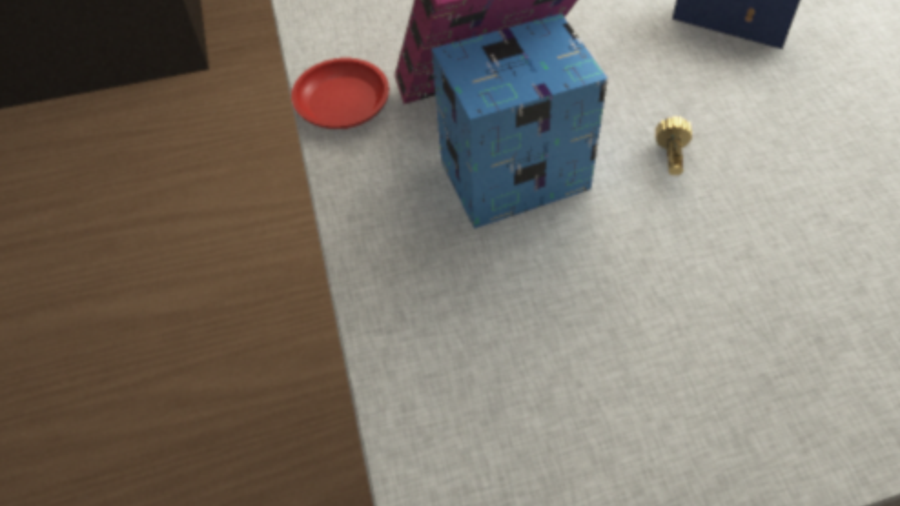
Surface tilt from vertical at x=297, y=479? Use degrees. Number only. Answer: 90
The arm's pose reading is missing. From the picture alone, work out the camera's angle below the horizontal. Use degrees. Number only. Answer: 56
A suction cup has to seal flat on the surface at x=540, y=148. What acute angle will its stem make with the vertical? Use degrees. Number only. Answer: 90
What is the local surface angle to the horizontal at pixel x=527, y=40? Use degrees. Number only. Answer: 0
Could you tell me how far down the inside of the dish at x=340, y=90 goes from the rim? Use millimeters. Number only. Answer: 11
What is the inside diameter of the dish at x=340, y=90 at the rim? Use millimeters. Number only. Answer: 72
